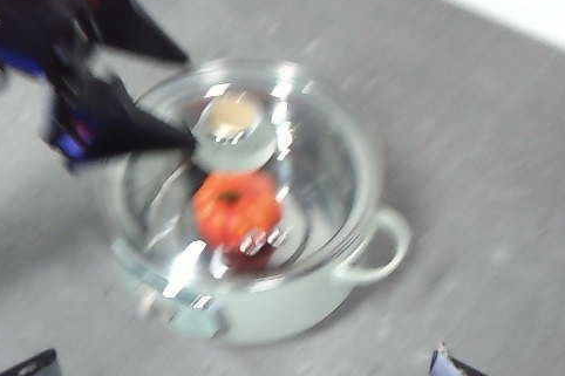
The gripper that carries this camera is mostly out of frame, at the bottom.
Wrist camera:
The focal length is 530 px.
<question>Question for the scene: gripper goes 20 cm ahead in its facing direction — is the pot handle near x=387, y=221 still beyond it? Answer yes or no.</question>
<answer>Yes</answer>
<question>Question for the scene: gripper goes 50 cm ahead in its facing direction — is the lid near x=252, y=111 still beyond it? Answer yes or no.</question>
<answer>No</answer>
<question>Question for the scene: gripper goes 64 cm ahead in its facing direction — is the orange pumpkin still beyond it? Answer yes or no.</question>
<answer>No</answer>
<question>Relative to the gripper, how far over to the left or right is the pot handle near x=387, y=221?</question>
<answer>11.6 cm right</answer>
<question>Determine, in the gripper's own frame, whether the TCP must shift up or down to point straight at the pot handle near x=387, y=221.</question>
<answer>Down</answer>
